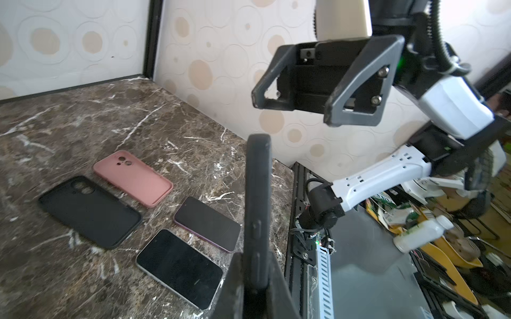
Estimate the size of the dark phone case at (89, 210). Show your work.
Physical size ≈ 15.2 cm
Opposite edges: (55, 187), (127, 235)
Apparent size = sqrt((127 - 55)^2 + (235 - 187)^2) = 87 px
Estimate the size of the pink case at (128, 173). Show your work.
Physical size ≈ 15.0 cm
Opposite edges: (105, 158), (164, 197)
Apparent size = sqrt((164 - 105)^2 + (197 - 158)^2) = 71 px
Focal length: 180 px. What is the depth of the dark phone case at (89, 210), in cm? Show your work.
Depth = focal length * physical size / apparent size = 180 * 15.2 / 87 = 31.4 cm
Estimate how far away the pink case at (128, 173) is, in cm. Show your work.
Depth = focal length * physical size / apparent size = 180 * 15.0 / 71 = 38.0 cm
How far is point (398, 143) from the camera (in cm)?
65.4
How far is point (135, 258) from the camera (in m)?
0.305
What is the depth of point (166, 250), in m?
0.326
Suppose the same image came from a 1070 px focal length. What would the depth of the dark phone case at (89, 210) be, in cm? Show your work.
Depth = focal length * physical size / apparent size = 1070 * 15.2 / 87 = 186.9 cm
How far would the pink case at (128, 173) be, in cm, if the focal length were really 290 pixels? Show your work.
Depth = focal length * physical size / apparent size = 290 * 15.0 / 71 = 61.3 cm
